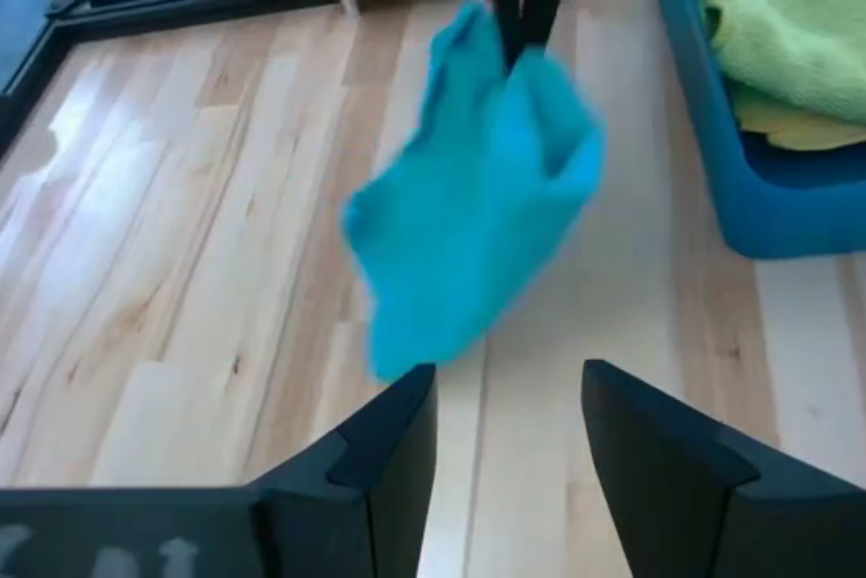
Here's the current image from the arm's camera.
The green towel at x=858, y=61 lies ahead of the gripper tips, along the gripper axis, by 17.4 centimetres.
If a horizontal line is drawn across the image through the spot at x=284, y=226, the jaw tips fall below it.
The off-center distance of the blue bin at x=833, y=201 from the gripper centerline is 14.1 centimetres right.
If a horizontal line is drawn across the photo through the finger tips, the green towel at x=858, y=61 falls above it.
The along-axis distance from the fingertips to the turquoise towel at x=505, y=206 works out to 8.5 centimetres.
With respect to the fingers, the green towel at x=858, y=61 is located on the right.
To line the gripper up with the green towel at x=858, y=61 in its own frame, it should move 18.1 centimetres right and 7.6 centimetres up.
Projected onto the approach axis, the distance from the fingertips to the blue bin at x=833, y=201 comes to 11.3 centimetres.
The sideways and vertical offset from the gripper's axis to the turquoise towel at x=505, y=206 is 0.6 centimetres right and 2.2 centimetres up.
